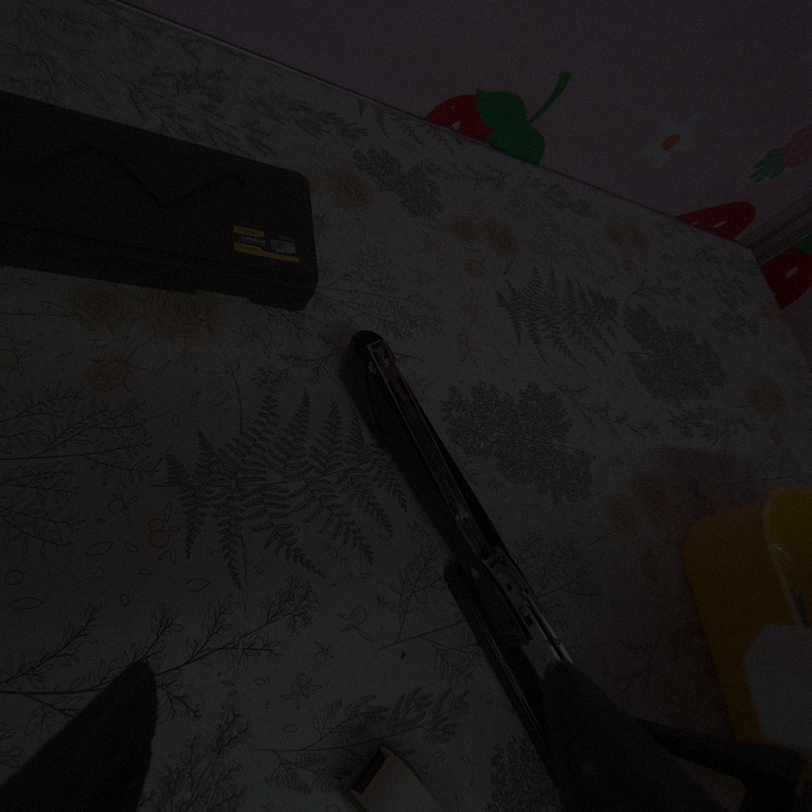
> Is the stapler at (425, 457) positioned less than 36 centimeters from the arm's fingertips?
Yes.
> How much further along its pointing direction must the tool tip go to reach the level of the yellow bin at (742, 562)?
16.6 centimeters.
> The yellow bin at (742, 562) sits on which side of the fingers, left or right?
Right.
